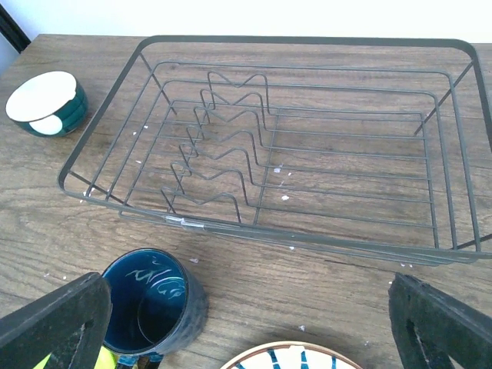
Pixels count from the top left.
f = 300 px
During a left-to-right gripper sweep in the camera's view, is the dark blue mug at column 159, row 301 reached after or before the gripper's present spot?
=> before
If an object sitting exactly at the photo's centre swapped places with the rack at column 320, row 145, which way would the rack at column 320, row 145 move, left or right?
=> left
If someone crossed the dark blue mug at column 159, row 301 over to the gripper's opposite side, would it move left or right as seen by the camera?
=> right
